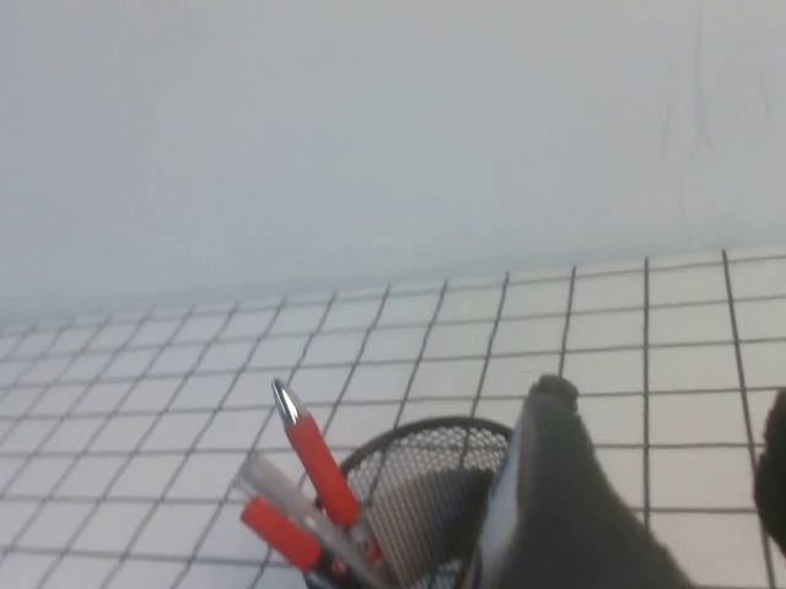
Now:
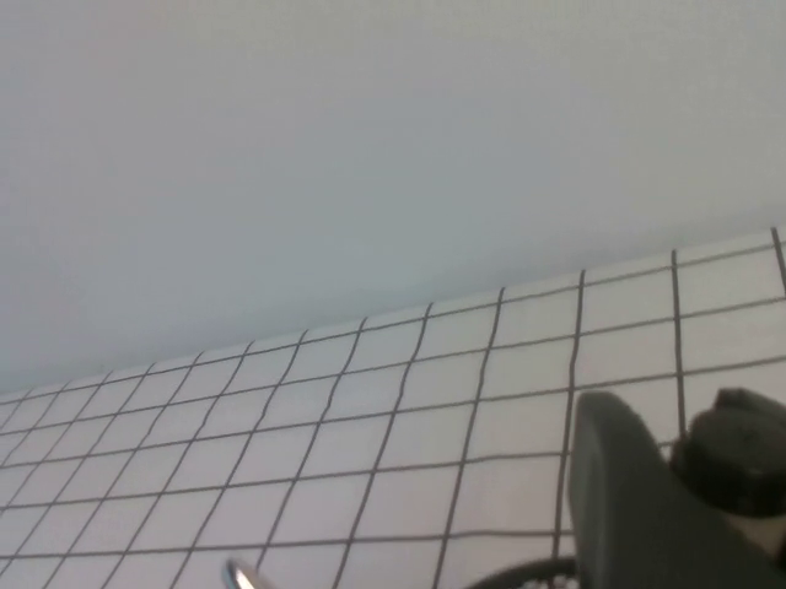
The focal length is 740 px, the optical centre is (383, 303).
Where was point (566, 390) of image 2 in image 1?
[484, 357]
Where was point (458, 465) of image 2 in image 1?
[401, 403]
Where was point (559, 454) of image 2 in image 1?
[473, 398]
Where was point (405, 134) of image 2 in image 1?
[387, 154]
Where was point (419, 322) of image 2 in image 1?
[380, 299]
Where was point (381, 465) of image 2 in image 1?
[343, 400]
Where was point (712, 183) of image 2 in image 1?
[606, 219]
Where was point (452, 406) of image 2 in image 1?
[400, 363]
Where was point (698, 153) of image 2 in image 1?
[597, 197]
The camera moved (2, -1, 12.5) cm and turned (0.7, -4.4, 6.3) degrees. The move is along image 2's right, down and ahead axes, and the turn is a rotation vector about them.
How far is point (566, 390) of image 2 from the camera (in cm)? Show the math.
Same point in image 1: (484, 357)
Lens distortion: small
With the camera's turn undone = (484, 357) rotated by (-0.7, 4.4, -6.3) degrees = (549, 352)
Parallax in y = 352 - 390 = -38 px
Pixels from centre = 352 - 303 = 49 px
Depth = (focal length * move down - pixels from centre * move ahead) / parallax = (740 * (-1) - 49 * 12.5) / (-38) = (-740 - 612.5) / (-38) = -1352.5 / (-38) = 35.6 cm
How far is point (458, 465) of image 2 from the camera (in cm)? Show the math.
Same point in image 1: (401, 403)
Lens distortion: small
With the camera's turn undone = (401, 403) rotated by (-0.7, 4.4, -6.3) degrees = (470, 407)
Parallax in y = 407 - 465 = -58 px
Pixels from centre = 407 - 303 = 104 px
Depth = (focal length * move down - pixels from centre * move ahead) / parallax = (740 * (-1) - 104 * 12.5) / (-58) = (-740 - 1300) / (-58) = -2040 / (-58) = 35.2 cm
